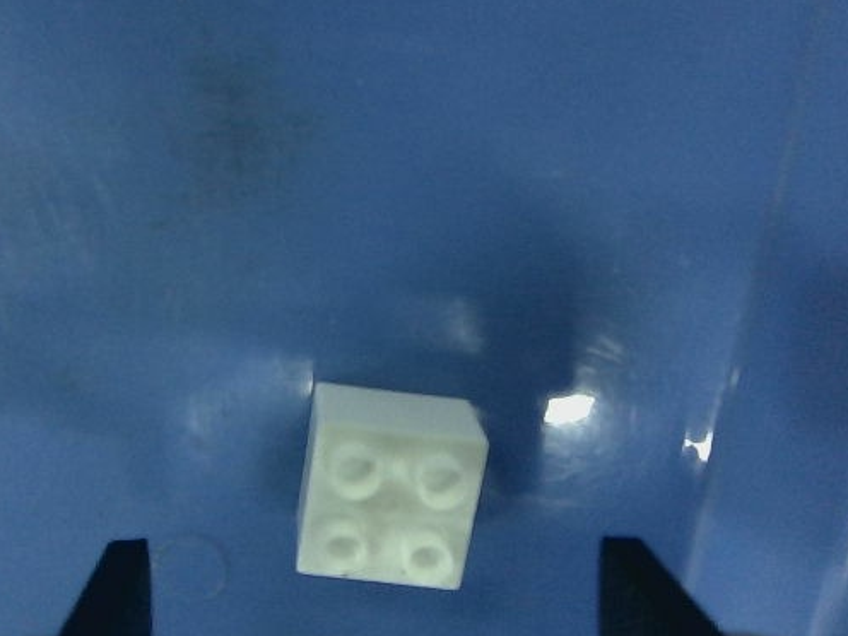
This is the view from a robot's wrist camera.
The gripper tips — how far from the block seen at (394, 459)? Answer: About 19 mm from the block seen at (394, 459).
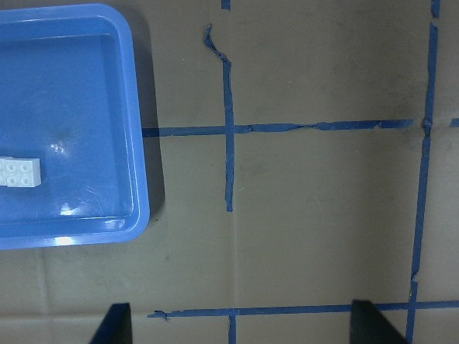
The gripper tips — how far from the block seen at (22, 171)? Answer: About 354 mm from the block seen at (22, 171).
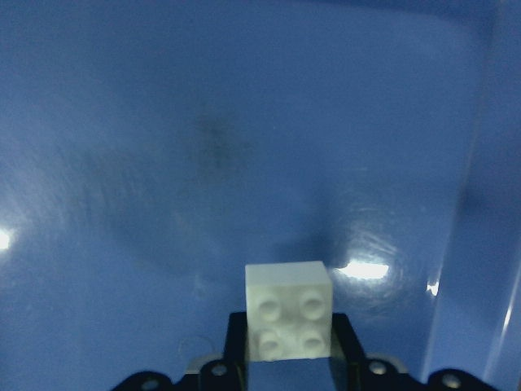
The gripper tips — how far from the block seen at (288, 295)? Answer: About 26 mm from the block seen at (288, 295).
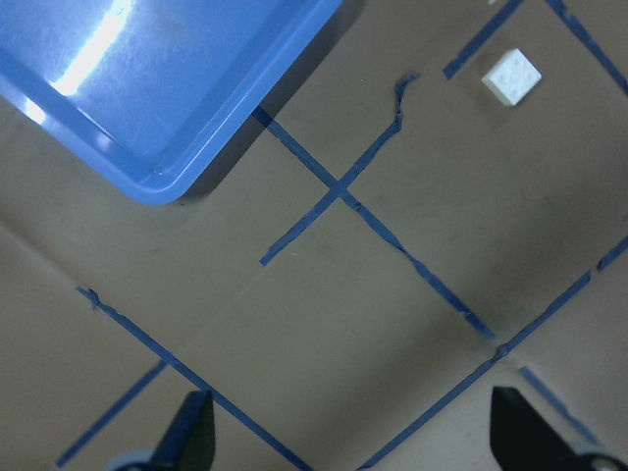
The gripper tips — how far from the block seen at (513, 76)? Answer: About 325 mm from the block seen at (513, 76).
